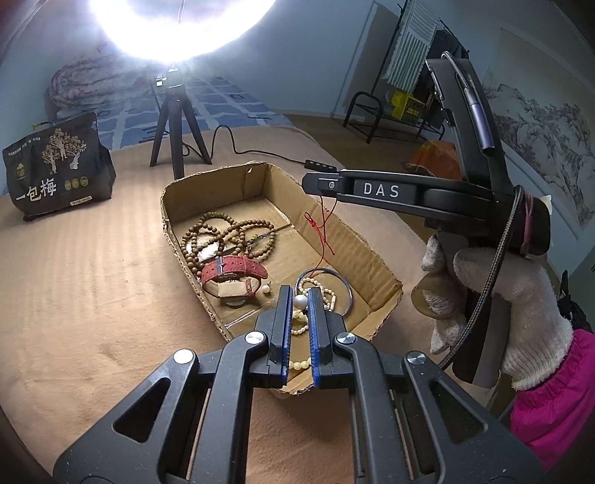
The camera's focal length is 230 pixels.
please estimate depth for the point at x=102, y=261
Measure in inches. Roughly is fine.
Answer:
about 8 inches
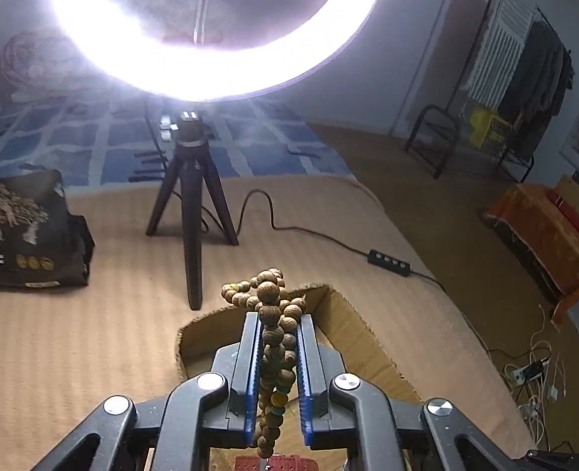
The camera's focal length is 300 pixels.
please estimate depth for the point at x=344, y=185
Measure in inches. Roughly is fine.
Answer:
about 24 inches
